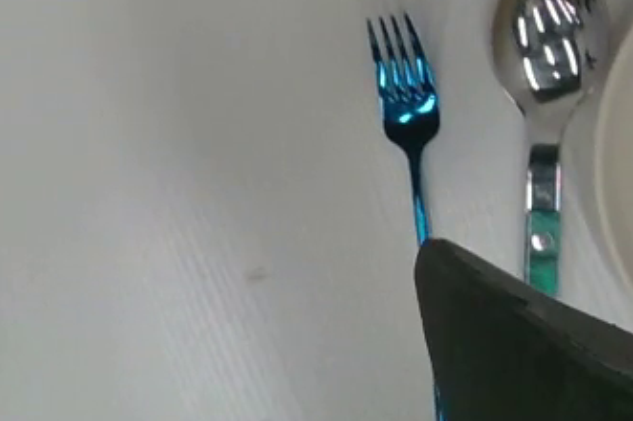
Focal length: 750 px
Sideways adjustment for the fork? I need it in m. Reply in plain English.

0.084 metres to the right to line up with the fork.

Lateral offset direction of the spoon relative to the TCP: left or right? Reply in plain English.

The spoon? right.

how much further forward from the jaw tips to the fork
I need it in m. Reply in plain English.

Close to 0.143 metres.

how much further does the gripper need to advance to be level with the spoon
I need it in m. Reply in plain English.

0.125 metres forward.

